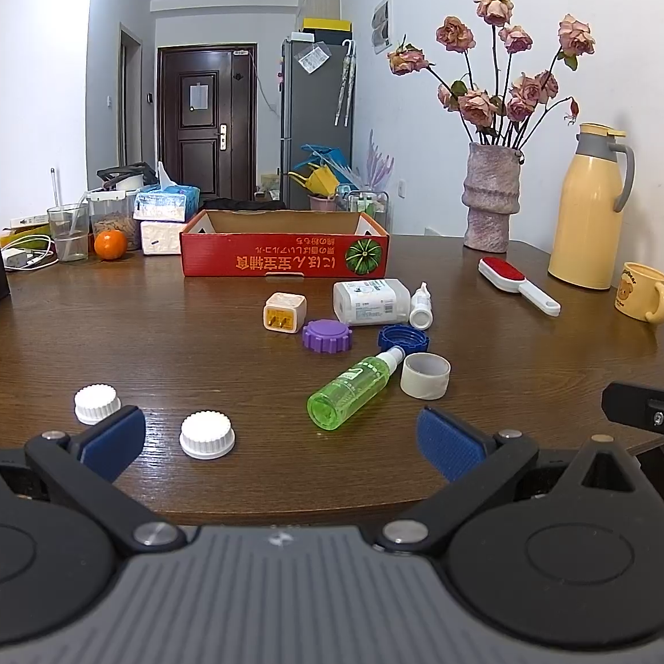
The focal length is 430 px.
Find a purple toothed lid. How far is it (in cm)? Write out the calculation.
Pixel: (324, 336)
Endpoints: (302, 335), (350, 337)
Size in the image = sqrt((350 - 302)^2 + (337 - 335)^2) = 48 px
Physical size ≈ 5.2 cm
Distance = focal length * physical size / size in the image = 430 * 5.2 / 48 = 46.6 cm
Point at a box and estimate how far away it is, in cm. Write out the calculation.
Pixel: (222, 243)
Endpoints: (180, 242), (388, 246)
Size in the image = sqrt((388 - 180)^2 + (246 - 242)^2) = 208 px
Physical size ≈ 32.6 cm
Distance = focal length * physical size / size in the image = 430 * 32.6 / 208 = 67.4 cm
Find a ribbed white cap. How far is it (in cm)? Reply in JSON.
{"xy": [99, 401], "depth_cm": 32.6}
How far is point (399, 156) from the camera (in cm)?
220.2
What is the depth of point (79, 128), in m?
2.607
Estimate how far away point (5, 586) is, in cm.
3.9
